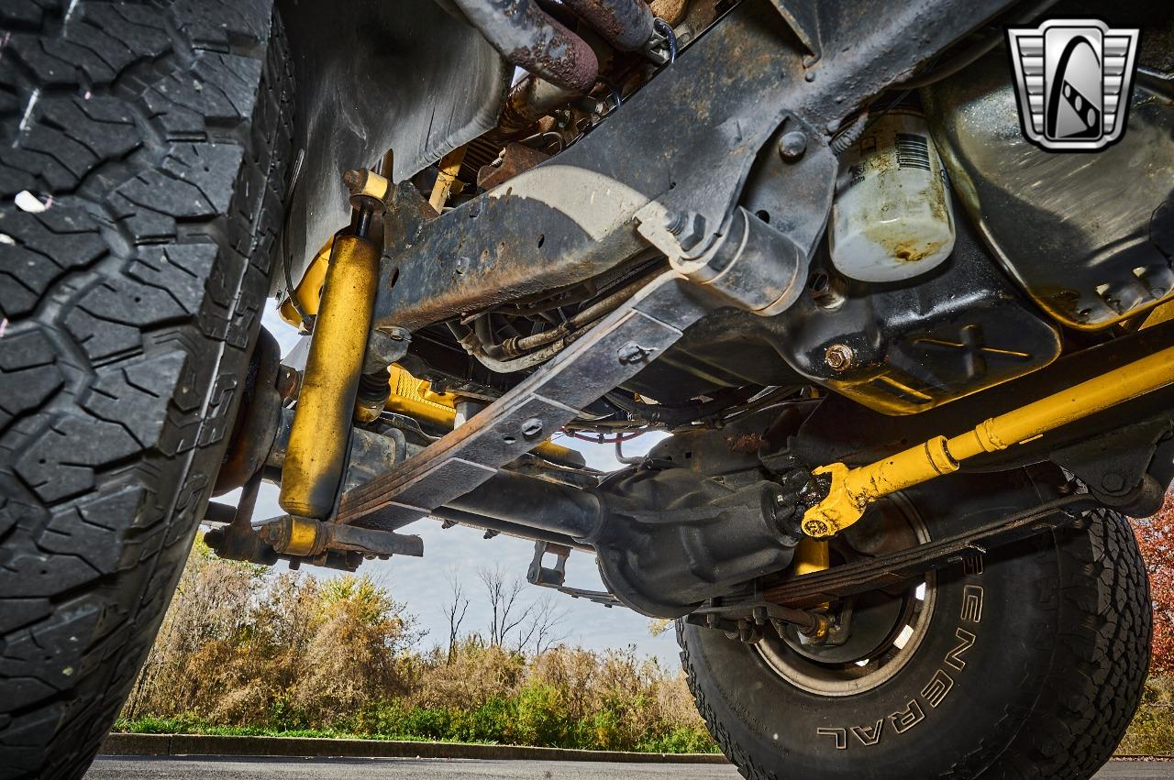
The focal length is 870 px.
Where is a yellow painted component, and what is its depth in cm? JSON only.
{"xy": [331, 380], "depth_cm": 89.0}
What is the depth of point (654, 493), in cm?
117.6
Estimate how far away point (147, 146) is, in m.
0.703
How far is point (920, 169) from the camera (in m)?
0.772
